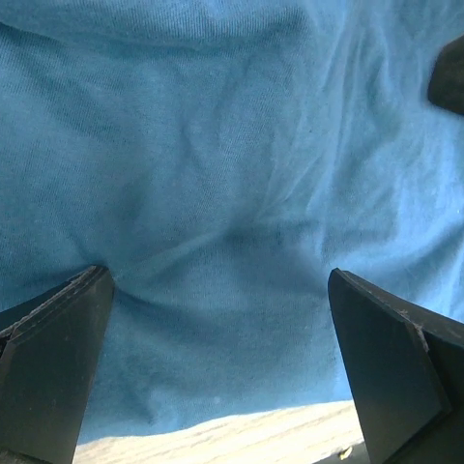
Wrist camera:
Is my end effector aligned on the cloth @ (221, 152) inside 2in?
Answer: Yes.
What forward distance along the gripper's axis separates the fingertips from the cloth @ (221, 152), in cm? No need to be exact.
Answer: 4
